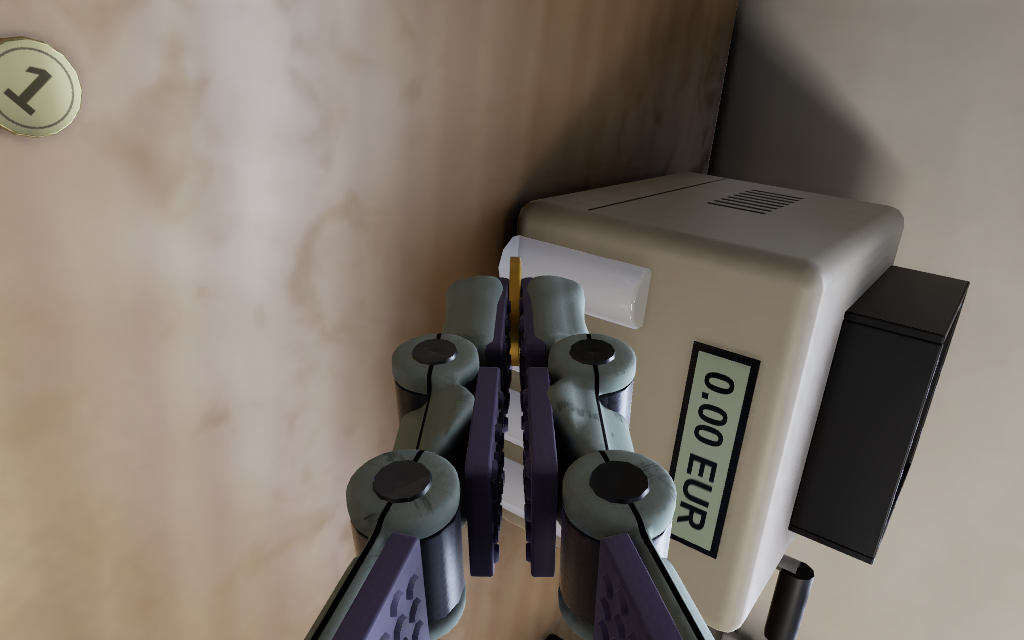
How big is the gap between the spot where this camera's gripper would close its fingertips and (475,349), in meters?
0.019

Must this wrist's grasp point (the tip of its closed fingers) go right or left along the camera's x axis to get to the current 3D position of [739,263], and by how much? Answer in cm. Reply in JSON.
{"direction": "right", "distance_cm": 8.9}

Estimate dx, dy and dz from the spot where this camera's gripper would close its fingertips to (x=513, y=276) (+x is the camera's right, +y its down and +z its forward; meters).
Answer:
(0.000, -0.018, 0.007)

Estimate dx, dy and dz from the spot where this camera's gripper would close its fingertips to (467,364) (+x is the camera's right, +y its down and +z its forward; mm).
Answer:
(-8, -1, -21)

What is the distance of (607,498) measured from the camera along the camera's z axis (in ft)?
0.295

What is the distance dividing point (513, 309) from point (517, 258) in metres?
0.014

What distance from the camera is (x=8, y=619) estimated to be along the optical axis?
202 mm

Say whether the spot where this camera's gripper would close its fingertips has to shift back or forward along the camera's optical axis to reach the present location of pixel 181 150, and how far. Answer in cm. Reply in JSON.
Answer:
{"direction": "forward", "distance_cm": 6.6}

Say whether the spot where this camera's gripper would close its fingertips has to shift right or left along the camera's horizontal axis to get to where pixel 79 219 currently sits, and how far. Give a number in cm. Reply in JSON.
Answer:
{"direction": "left", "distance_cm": 11.5}

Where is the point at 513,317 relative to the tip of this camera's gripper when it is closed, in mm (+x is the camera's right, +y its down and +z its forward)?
(0, -9, 5)

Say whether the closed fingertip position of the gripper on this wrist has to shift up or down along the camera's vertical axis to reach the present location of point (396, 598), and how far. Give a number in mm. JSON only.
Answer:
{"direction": "down", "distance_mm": 23}

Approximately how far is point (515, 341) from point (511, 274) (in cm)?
1.4

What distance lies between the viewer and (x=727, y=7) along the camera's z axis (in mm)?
494

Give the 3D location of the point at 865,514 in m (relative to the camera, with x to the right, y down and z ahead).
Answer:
(0.166, 0.091, 0.333)

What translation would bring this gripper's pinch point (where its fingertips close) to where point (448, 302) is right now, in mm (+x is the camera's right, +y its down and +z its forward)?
(-13, -12, 2)

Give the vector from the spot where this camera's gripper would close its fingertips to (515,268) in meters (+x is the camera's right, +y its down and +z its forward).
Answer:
(0.000, -0.020, 0.009)

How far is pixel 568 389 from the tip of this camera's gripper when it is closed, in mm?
28

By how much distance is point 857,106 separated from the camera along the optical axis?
0.480 m

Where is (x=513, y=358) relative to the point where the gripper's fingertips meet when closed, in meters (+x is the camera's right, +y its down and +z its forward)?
(0.000, -0.001, 0.010)
